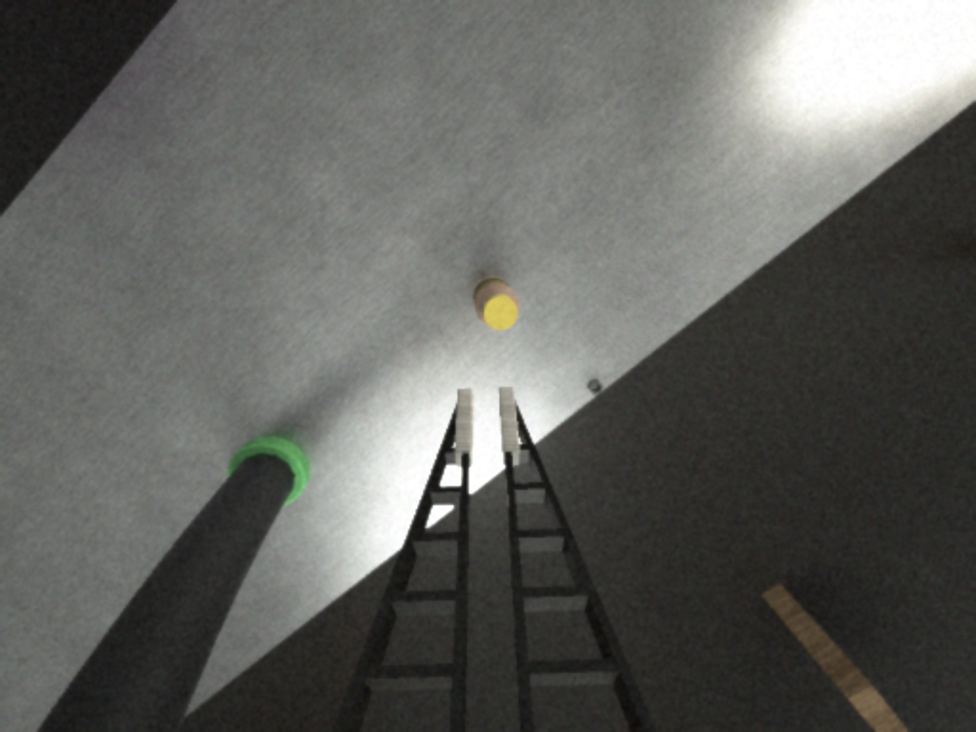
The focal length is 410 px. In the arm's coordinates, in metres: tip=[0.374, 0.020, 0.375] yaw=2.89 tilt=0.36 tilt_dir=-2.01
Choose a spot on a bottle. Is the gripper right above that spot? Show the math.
Bottle: pixel (496, 302)
Going straight down, the gripper lands at: (467, 287)
Error right in the image ≈ 0.024 m
Error up in the image ≈ 0.000 m
Image right, in the arm's axes = (cos(yaw), sin(yaw)) = (cos(2.89), sin(2.89)) = (-0.969, 0.249)
Image up, in the arm's axes = (-sin(yaw), cos(yaw)) = (-0.249, -0.969)
Move = error right × image right + error up × image up = 0.024 × (-0.969, 0.249) + 0.000 × (-0.249, -0.969) = (-0.023, 0.006) m
New position = tip + move = (0.374, 0.020) + (-0.023, 0.006) = (0.351, 0.026) m
Distance to move = √((-0.023)² + 0.006²) = 0.024 m
Lined up (within 0.02 m)? 0.024 ≥ 0.02, so no
